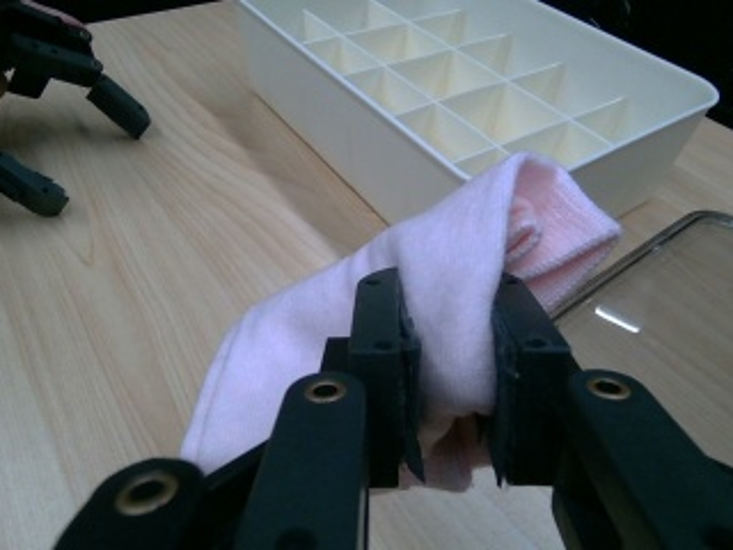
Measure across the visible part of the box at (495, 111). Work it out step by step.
Physical span ≈ 27.8 cm
Opposite edges: (276, 111), (704, 111)
Apparent span = 704 - 276 = 428 px
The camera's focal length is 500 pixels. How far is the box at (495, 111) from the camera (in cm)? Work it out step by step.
Depth = focal length * physical span / apparent span = 500 * 27.8 / 428 = 32.5 cm
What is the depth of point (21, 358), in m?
0.229
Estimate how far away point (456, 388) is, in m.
0.084
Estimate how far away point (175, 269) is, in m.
0.273
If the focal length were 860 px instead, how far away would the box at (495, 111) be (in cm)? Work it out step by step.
Depth = focal length * physical span / apparent span = 860 * 27.8 / 428 = 55.9 cm
